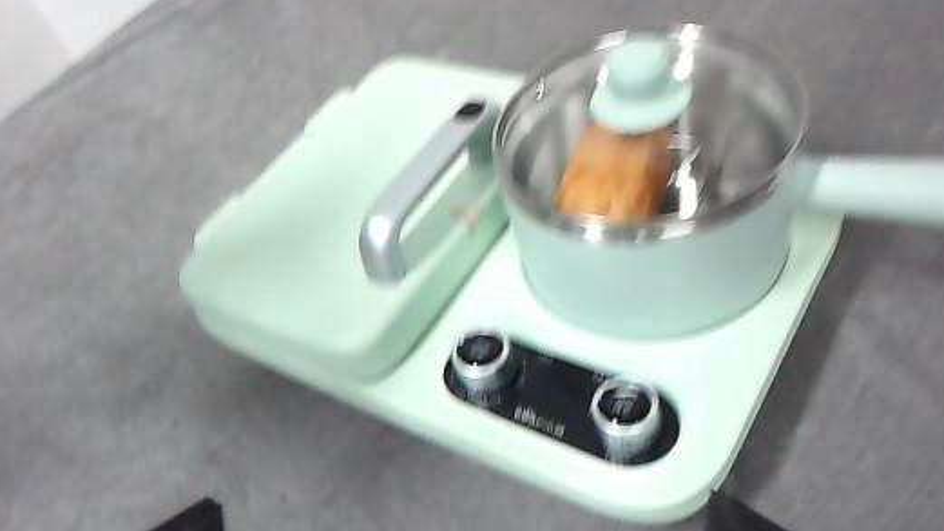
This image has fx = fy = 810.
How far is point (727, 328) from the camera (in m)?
0.441
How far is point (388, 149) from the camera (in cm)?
55.0
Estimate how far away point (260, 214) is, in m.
0.537
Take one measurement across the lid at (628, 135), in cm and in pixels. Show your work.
Physical size ≈ 15.5 cm
Edges: (494, 150), (804, 116)
Apparent size = sqrt((804 - 494)^2 + (150 - 116)^2) = 312 px
